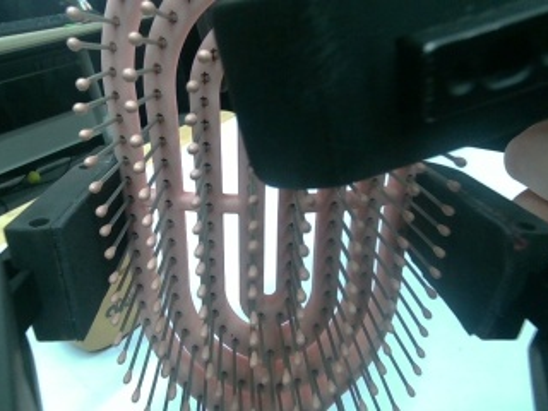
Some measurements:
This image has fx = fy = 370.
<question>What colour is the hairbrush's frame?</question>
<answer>The hairbrush's frame is pink.</answer>
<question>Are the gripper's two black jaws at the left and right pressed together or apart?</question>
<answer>The two black jaws are apart.</answer>
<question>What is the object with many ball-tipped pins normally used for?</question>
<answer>Brushing and detangling hair</answer>
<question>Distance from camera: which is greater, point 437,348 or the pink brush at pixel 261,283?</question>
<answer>Point 437,348.</answer>
